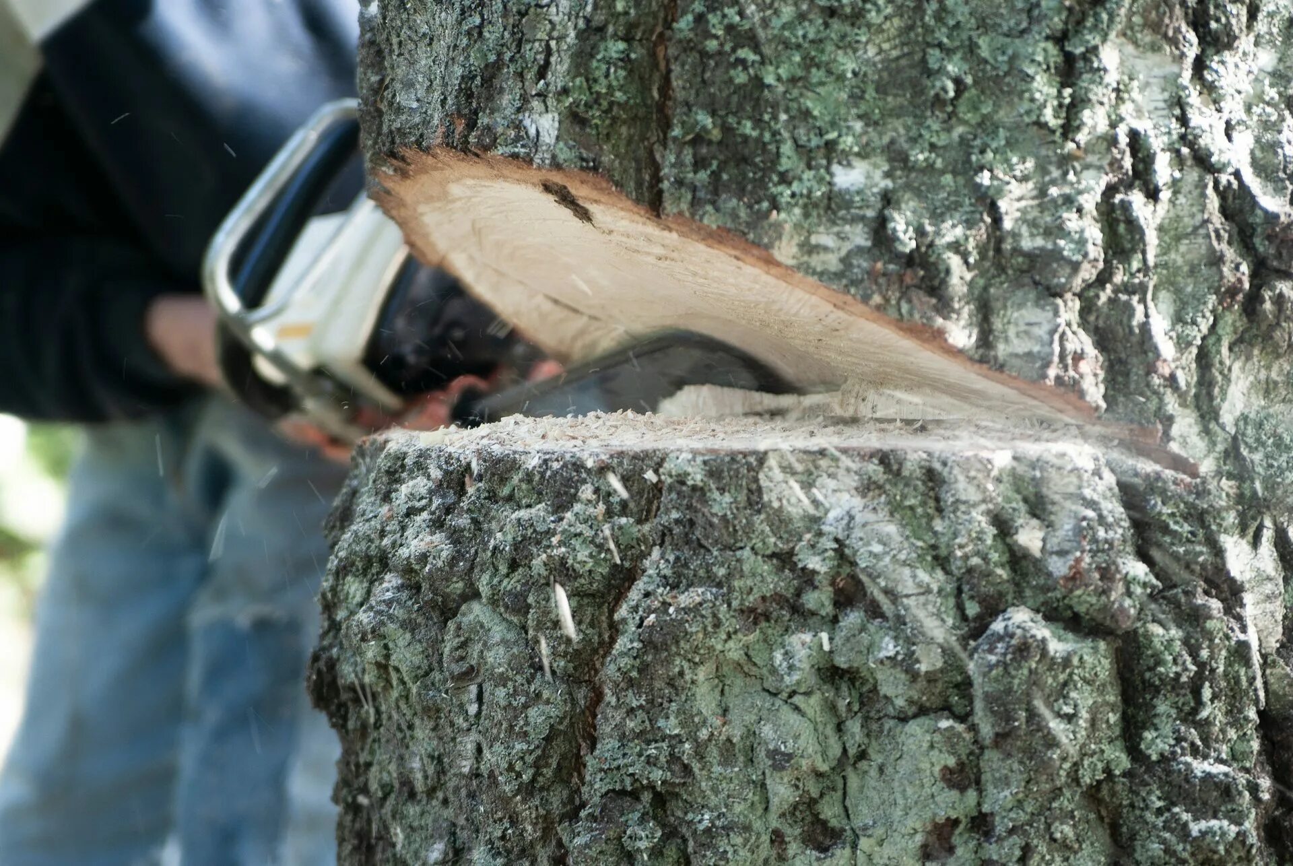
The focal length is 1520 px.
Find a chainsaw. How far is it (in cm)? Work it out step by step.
Location: (400, 312)
Endpoints: (209, 250), (788, 389)
Size in pixels = sqrt((788 - 209)**2 + (389 - 250)**2) = 595 px
True size ~ 36.6 cm
Distance = focal length * true size / size in pixels = 1520 * 36.6 / 595 = 93.5 cm
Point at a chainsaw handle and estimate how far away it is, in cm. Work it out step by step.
Location: (267, 252)
Endpoints: (254, 407), (321, 108)
Size in pixels = sqrt((321 - 254)**2 + (407 - 108)**2) = 306 px
True size ~ 19.4 cm
Distance = focal length * true size / size in pixels = 1520 * 19.4 / 306 = 96.4 cm
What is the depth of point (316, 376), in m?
0.933
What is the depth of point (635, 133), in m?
0.627
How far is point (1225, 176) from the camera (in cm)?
62.4
